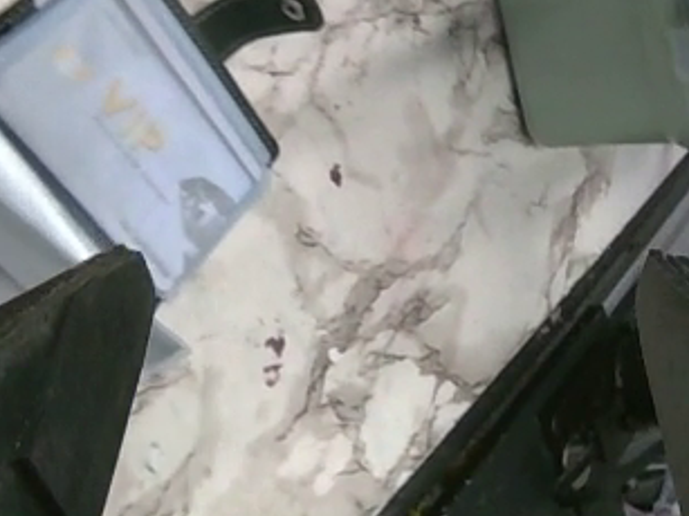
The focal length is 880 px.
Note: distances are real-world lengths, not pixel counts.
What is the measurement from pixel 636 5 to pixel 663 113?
56 mm

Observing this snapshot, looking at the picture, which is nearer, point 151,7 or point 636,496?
point 151,7

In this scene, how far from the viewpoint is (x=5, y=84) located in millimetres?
259

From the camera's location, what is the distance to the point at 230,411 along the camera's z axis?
0.34 meters

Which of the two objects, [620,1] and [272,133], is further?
[620,1]

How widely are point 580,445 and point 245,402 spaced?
251 millimetres

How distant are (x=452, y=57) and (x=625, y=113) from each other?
3.79 inches

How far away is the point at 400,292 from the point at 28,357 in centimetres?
30.8

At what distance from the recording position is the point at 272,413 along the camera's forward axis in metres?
0.35

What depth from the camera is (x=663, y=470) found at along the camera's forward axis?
582 mm

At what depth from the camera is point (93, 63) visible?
0.915 ft

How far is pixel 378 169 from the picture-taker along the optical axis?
0.41m

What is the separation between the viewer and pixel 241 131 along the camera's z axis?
12.82 inches

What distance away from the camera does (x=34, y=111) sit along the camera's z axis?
0.27 meters

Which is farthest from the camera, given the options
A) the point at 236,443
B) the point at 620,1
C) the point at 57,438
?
the point at 620,1

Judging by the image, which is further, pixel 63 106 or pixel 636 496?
pixel 636 496

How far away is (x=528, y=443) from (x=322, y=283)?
17.8 cm

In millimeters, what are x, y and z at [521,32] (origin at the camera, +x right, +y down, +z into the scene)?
(100, -127, 482)

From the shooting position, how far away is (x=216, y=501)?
329 millimetres

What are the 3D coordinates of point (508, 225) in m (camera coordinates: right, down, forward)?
(0.092, -0.018, 0.488)

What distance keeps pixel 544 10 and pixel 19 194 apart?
0.31 metres

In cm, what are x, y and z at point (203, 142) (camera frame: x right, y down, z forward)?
(-4.9, -4.0, 30.9)

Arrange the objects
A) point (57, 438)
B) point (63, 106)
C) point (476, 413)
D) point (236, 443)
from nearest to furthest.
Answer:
point (57, 438), point (63, 106), point (236, 443), point (476, 413)
